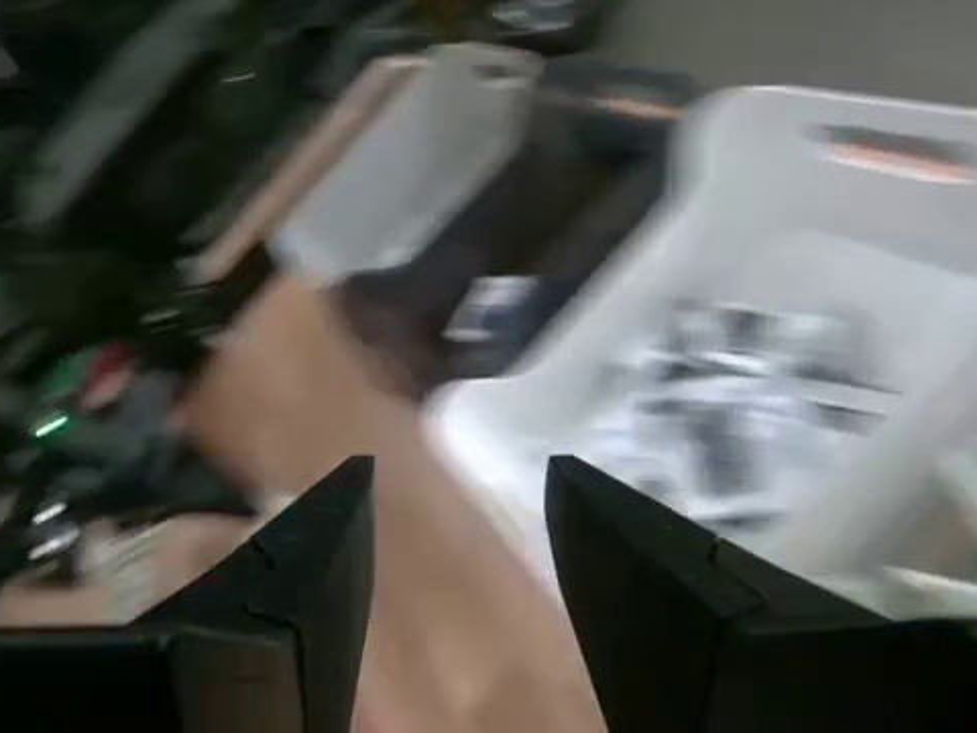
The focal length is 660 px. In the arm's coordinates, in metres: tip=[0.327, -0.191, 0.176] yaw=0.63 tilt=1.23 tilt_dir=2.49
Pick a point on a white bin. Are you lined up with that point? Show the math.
White bin: pixel (805, 222)
Spot straight below the gripper: (794, 726)
Error right in the picture ≈ 0.083 m
Error up in the picture ≈ 0.188 m
Picture right, in the arm's axes = (cos(yaw), sin(yaw)) = (cos(0.63), sin(0.63)) = (0.808, 0.589)
Picture up, in the arm's axes = (-sin(yaw), cos(yaw)) = (-0.589, 0.808)
Move = error right * picture right + error up * picture up = 0.083 * (0.808, 0.589) + 0.188 * (-0.589, 0.808) = (-0.044, 0.201) m
New position = tip + move = (0.327, -0.191) + (-0.044, 0.201) = (0.283, 0.010) m
Distance to move = sqrt((-0.044)^2 + 0.201^2) = 0.206 m
Lined up (within 0.02 m)? 0.206 >= 0.02, so no
